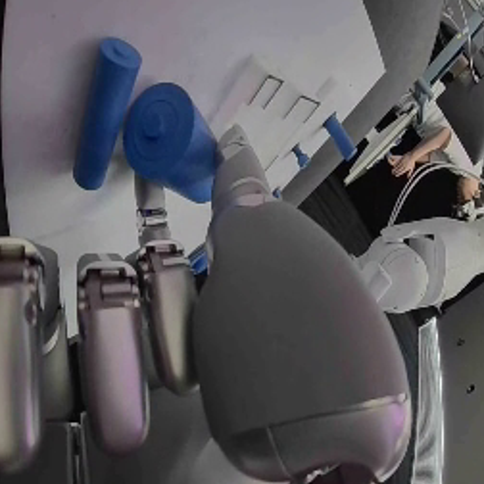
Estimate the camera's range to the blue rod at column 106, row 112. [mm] ~75 millimetres
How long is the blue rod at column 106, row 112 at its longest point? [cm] ~4.9 centimetres
